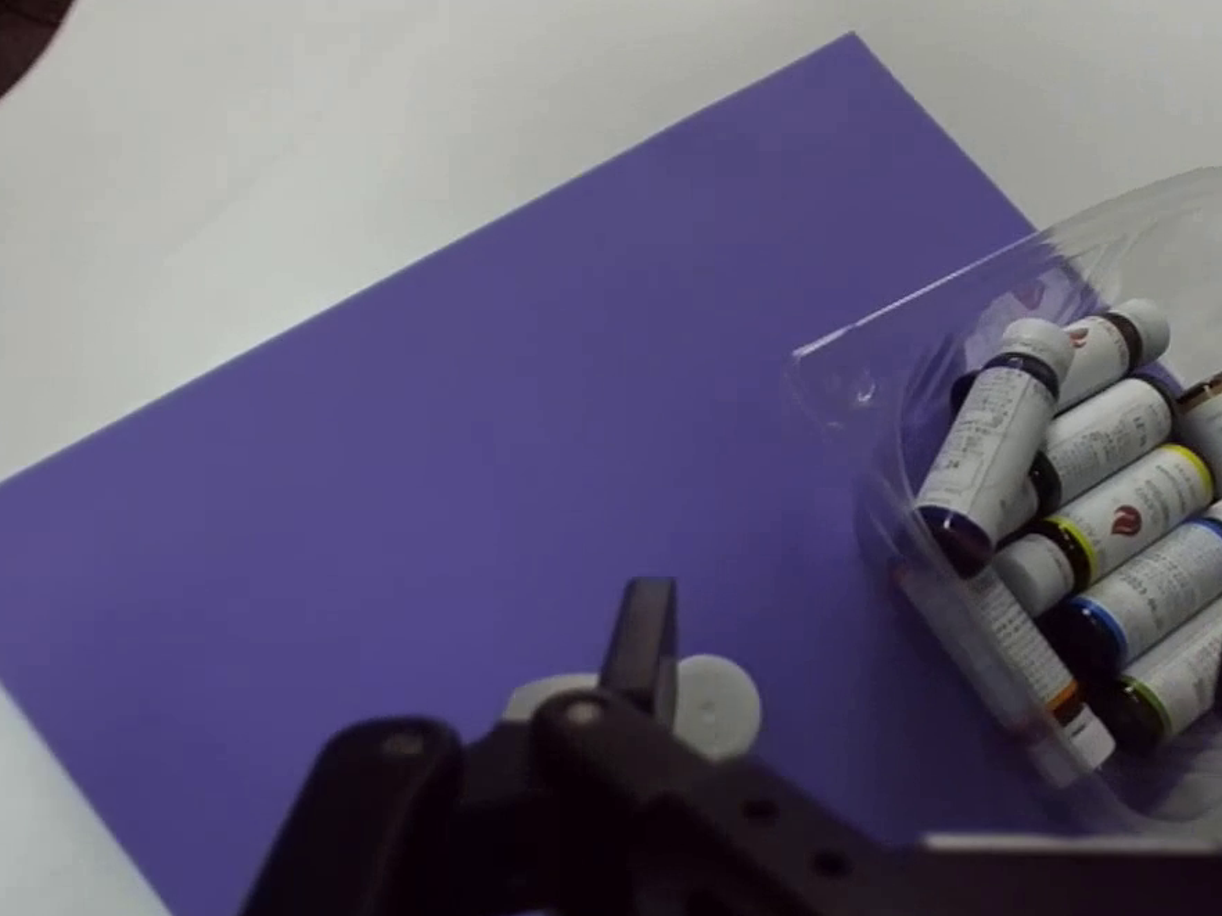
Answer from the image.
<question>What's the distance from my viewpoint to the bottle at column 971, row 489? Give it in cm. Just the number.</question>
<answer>27.0</answer>
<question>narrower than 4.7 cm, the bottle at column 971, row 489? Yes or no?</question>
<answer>Yes</answer>
